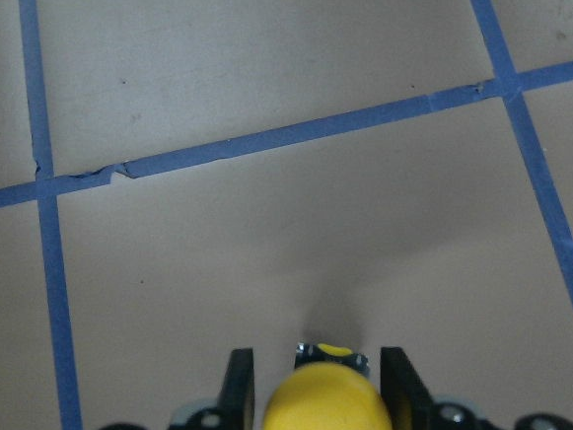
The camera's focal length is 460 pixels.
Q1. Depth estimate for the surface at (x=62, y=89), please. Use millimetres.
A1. The surface at (x=62, y=89) sits about 248 millimetres away.

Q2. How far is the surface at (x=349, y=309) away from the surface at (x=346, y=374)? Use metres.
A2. ~0.069 metres

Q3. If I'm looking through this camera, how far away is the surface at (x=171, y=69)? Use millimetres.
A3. Roughly 245 millimetres.

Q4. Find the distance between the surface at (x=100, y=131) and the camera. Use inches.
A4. 9.5 inches, roughly.

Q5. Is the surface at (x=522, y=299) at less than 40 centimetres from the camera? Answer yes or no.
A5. yes

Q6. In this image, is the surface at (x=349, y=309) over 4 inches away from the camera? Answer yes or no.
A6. yes

